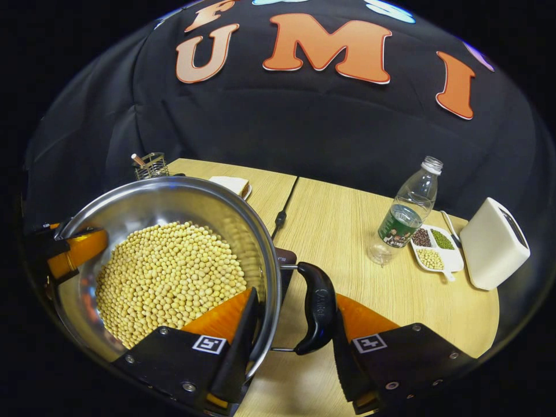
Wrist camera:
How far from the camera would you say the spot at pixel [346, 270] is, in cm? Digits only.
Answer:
27.1
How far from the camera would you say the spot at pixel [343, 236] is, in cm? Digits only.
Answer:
33.6
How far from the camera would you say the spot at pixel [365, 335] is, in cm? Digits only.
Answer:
6.6
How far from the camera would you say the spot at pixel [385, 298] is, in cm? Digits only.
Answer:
21.8
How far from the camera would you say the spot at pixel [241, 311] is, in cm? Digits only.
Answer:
9.8
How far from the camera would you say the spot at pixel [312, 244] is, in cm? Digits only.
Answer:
31.8
